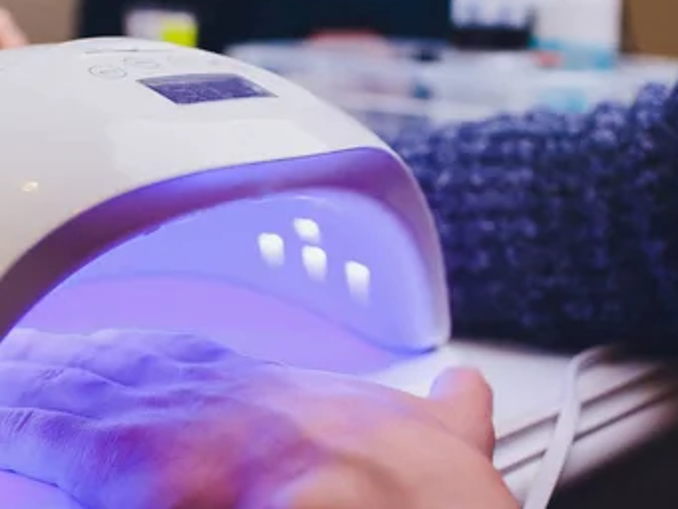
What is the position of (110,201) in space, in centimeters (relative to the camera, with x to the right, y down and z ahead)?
(-6, -1, 30)

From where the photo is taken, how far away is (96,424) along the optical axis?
34cm

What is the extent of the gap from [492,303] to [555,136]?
0.08 m

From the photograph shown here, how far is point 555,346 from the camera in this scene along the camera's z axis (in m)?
0.48

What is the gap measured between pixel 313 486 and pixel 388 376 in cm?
13

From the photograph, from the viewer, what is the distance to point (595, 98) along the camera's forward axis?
2.65ft

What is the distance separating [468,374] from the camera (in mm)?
395

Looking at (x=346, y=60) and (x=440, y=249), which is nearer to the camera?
(x=440, y=249)

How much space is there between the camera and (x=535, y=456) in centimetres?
40

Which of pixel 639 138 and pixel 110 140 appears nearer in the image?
pixel 110 140

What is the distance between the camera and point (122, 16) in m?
1.31

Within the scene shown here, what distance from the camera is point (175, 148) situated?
32cm

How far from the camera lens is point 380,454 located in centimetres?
31

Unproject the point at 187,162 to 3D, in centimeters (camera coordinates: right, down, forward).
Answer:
(-4, -3, 32)

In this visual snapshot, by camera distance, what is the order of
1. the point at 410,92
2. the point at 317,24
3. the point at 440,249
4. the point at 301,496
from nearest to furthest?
the point at 301,496, the point at 440,249, the point at 410,92, the point at 317,24

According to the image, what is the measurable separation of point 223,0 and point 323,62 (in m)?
0.41

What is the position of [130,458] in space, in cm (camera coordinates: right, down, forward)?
(-6, 6, 33)

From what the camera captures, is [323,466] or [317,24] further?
[317,24]

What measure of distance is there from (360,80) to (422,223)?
465 mm

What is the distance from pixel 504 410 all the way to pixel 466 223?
98 millimetres

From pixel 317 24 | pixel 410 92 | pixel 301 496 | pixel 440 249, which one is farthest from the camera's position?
pixel 317 24

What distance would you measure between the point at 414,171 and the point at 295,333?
0.10 m

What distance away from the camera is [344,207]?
0.41 metres
